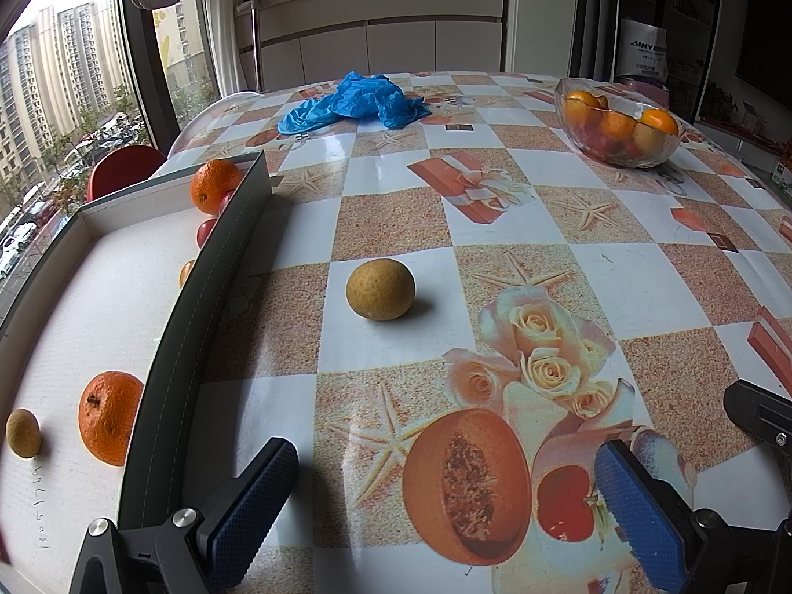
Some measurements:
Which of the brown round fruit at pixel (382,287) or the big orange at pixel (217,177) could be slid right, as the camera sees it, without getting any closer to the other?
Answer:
the brown round fruit
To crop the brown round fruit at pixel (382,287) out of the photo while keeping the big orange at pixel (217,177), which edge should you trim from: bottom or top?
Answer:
bottom
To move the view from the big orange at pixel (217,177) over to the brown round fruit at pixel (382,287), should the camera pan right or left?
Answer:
right
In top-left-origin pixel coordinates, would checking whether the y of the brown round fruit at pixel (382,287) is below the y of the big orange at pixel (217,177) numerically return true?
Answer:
no
